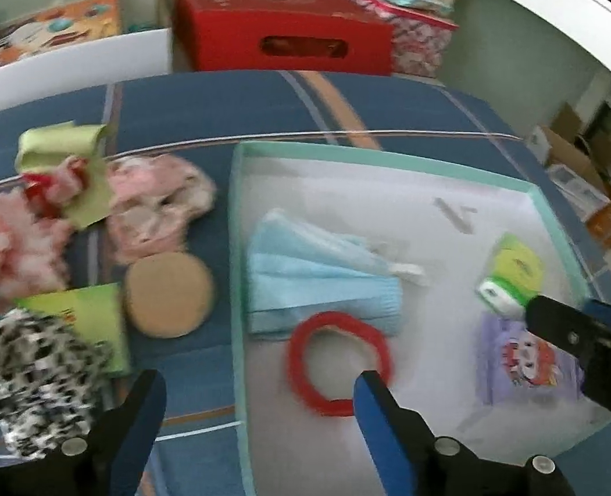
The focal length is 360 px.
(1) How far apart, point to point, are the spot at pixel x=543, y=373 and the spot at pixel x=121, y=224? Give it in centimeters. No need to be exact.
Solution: Roughly 28 centimeters.
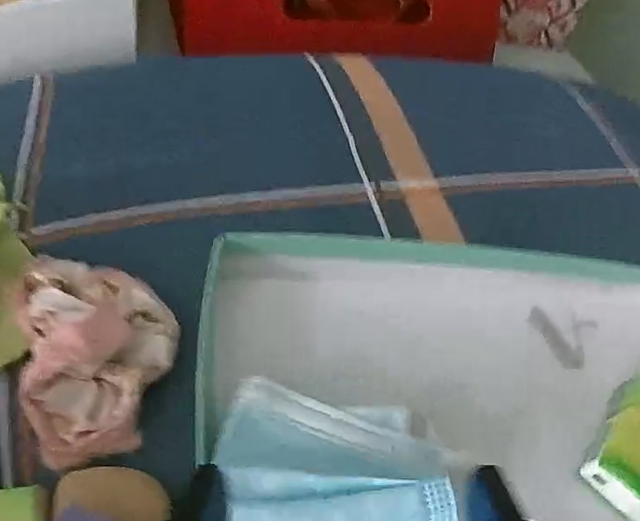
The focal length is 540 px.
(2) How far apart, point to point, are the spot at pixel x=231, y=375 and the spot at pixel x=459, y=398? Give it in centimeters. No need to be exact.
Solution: Roughly 11 centimeters.
